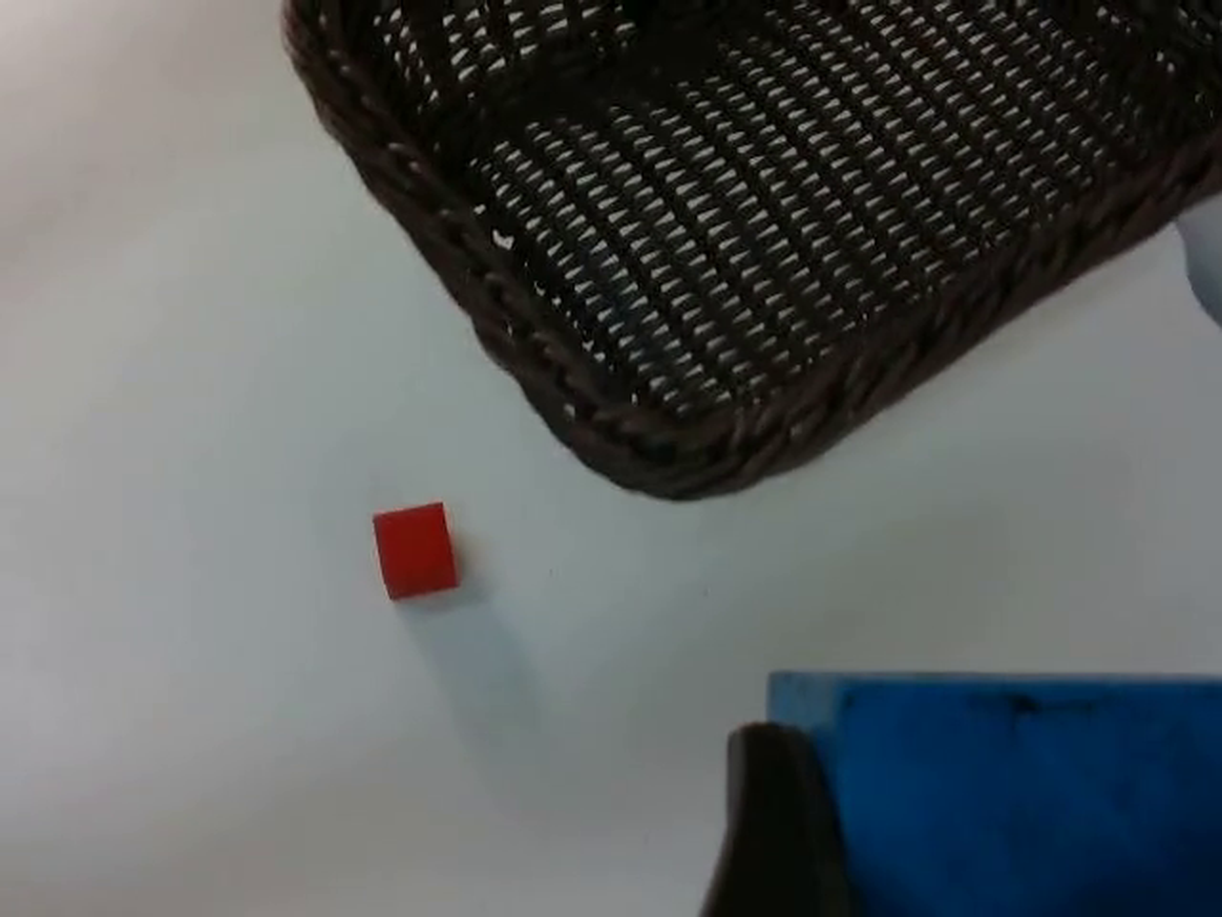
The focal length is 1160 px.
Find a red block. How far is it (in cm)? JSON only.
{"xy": [415, 551], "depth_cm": 47.3}
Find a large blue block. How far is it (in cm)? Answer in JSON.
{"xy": [1012, 755], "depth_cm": 9.4}
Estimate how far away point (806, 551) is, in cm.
51.6
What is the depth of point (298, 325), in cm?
54.8
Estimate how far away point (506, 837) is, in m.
0.46
